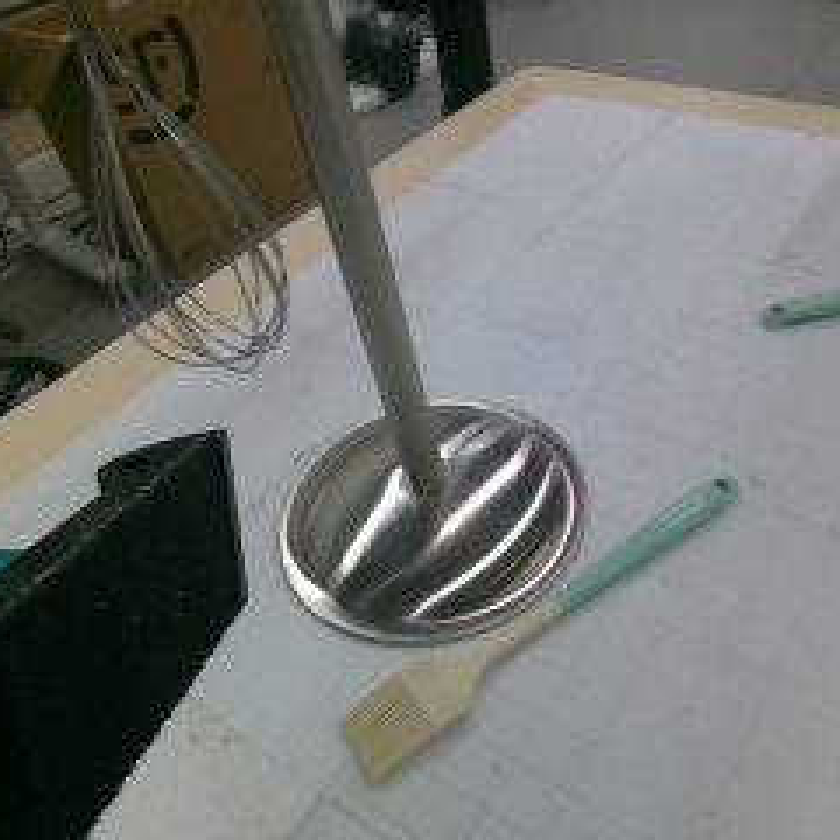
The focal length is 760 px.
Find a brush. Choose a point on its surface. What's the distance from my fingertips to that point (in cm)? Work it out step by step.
Where the fingertips would meet: pixel (593, 470), depth ≈ 11.4 cm
Brush: pixel (418, 705), depth ≈ 29.1 cm
Ahead = object depth − fingertip depth = 29.1 − 11.4 = 17.7 cm
Right of the fingertips ≈ -5.2 cm
Down from the fingertips ≈ 10.2 cm
Straight-line distance = √(ahead² + right² + down²) = √(17.7² + (-5.2)² + 10.2²) = 21.1 cm
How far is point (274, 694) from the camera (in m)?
0.305
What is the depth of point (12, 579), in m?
0.061
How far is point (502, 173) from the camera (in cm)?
61.2
